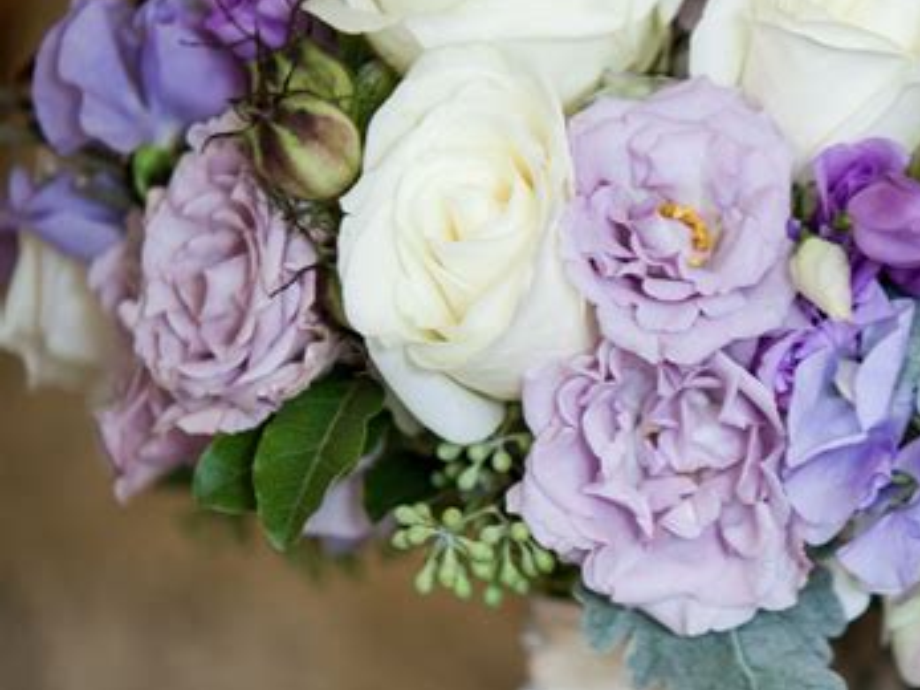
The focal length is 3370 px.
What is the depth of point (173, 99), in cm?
74.4
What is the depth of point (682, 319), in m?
0.67
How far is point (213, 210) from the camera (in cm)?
71.6
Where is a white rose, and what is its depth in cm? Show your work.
Location: (462, 240)
Edges: (454, 439), (467, 49)
Span in pixels = √((467 − 454)² + (439 − 49)²) = 390 px
Actual span ≈ 7.9 cm
Distance = focal length × actual span ÷ span in pixels = 3370 × 7.9 ÷ 390 = 68.3 cm
